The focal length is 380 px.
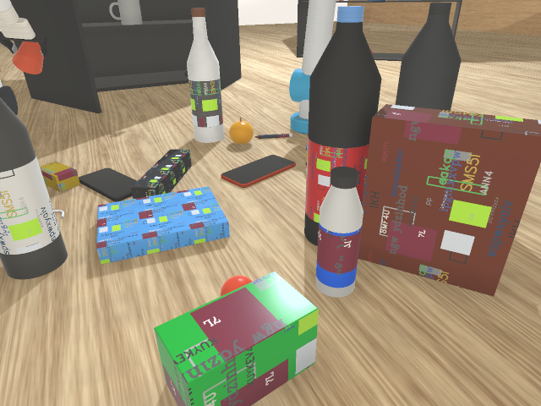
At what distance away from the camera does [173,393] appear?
1.123 ft

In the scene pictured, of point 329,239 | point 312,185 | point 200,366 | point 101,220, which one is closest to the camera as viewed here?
point 200,366

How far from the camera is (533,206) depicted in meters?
0.654

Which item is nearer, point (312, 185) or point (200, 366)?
point (200, 366)

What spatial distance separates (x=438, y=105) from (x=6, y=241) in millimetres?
635

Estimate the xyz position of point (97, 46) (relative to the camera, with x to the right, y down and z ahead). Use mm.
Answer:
(-750, -681, 1655)

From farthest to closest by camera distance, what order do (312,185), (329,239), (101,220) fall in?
(101,220)
(312,185)
(329,239)

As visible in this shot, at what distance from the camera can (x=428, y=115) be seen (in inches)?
17.25

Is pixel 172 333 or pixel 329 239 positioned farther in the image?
pixel 329 239

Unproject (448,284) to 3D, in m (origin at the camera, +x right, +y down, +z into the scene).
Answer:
(0.225, 0.103, 0.481)

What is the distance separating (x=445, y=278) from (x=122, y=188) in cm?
56.6

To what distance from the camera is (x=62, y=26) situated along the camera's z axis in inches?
44.43

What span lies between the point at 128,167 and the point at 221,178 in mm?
217

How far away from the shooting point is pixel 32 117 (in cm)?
118.2

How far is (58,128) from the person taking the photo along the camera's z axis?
1.085m

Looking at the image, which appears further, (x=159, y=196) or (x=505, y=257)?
(x=159, y=196)

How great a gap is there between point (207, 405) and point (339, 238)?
21.2 cm

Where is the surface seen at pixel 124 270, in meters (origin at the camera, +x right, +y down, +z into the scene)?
(-0.197, 0.091, 0.514)

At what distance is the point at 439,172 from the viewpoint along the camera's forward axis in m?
0.428

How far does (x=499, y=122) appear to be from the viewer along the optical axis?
41.2cm

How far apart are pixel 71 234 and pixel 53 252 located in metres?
0.088

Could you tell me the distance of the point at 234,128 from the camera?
0.914 meters

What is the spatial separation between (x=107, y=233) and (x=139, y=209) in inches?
2.85
